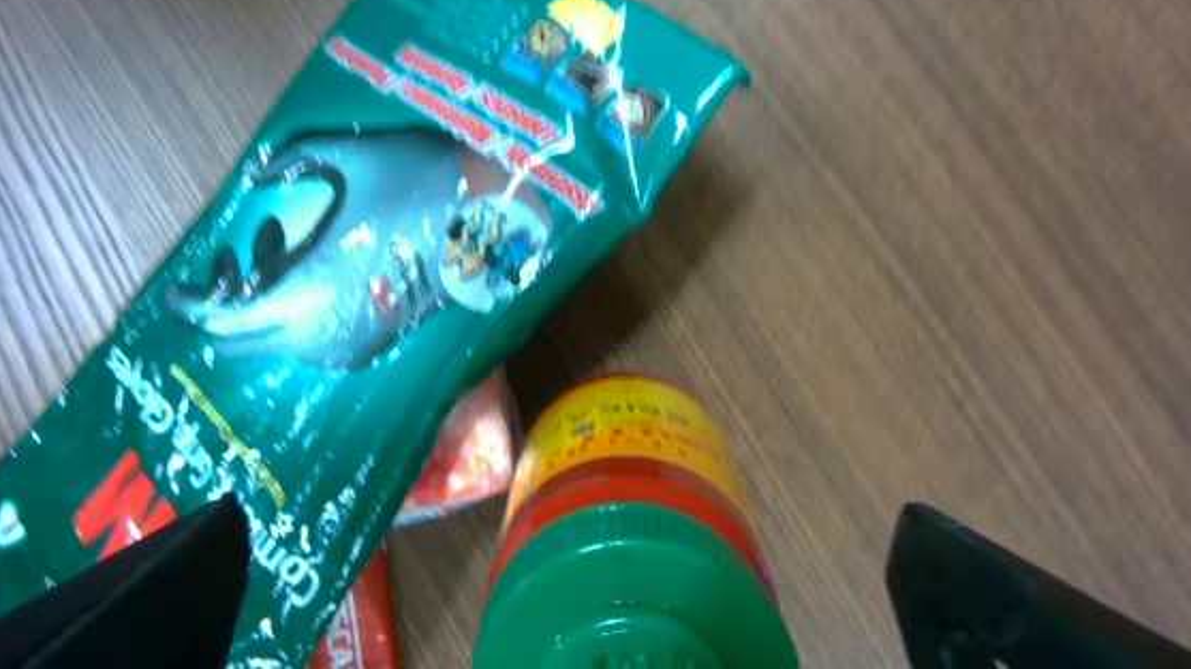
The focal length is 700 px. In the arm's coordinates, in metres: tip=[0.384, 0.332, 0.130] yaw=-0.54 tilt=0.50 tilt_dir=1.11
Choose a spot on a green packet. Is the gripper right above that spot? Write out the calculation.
Green packet: at (497, 105)
Going straight down, the gripper lands at: (574, 492)
Error right in the picture ≈ -0.026 m
Error up in the picture ≈ 0.094 m
Picture right, in the arm's axes = (cos(yaw), sin(yaw)) = (cos(-0.54), sin(-0.54)) = (0.858, -0.514)
Picture up, in the arm's axes = (-sin(yaw), cos(yaw)) = (0.514, 0.858)
Move = error right × picture right + error up × picture up = -0.026 × (0.858, -0.514) + 0.094 × (0.514, 0.858) = (0.026, 0.094) m
Target = tip + move = (0.384, 0.332) + (0.026, 0.094) = (0.410, 0.426) m
Distance to move = √(0.026² + 0.094²) = 0.098 m
Lined up (within 0.02 m)? 0.098 ≥ 0.02, so no
